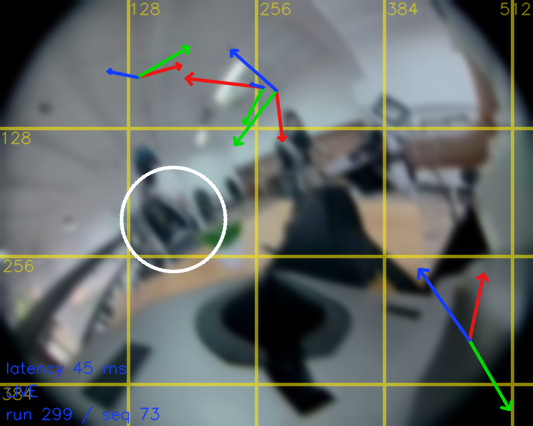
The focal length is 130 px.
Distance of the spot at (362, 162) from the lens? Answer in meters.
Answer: 0.16 m
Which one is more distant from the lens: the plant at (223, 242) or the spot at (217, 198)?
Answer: the spot at (217, 198)
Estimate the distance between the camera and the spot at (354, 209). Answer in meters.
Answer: 0.20 m
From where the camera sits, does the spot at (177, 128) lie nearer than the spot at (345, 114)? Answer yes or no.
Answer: no
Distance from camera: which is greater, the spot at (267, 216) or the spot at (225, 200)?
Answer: the spot at (225, 200)
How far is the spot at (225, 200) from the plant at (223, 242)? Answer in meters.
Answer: 5.80 m
